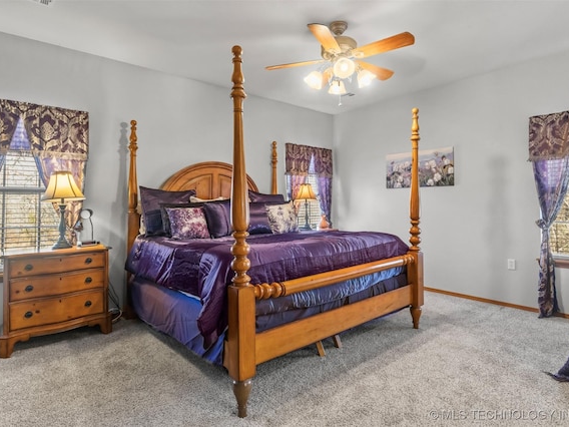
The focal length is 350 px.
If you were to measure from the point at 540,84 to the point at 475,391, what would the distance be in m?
3.19

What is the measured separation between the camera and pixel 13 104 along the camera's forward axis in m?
3.03

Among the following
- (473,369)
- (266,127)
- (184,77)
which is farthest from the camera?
(266,127)

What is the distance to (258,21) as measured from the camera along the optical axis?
2790 millimetres

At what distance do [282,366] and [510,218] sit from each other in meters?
3.01

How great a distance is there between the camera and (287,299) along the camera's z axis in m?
2.22

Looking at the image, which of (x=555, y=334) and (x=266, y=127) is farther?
(x=266, y=127)

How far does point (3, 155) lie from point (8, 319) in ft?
4.42

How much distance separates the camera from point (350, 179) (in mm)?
5476

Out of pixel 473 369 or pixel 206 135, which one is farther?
pixel 206 135

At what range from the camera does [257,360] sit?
80.2 inches

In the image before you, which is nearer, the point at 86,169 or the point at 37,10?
the point at 37,10

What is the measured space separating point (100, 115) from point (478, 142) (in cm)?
414

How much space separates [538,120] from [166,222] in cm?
385

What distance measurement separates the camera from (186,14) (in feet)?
8.88

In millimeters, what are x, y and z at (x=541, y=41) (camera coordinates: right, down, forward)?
(2366, -1581, 3147)

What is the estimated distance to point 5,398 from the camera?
6.82 ft

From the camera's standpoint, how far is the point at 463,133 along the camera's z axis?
4151mm

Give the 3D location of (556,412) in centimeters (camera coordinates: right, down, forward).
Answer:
(147, 108, 185)

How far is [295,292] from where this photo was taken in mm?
2210

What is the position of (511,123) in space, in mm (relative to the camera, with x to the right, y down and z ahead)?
(2484, -981, 3748)

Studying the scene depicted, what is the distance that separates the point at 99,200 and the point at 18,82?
3.95ft

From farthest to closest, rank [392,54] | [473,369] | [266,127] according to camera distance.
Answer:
[266,127] → [392,54] → [473,369]
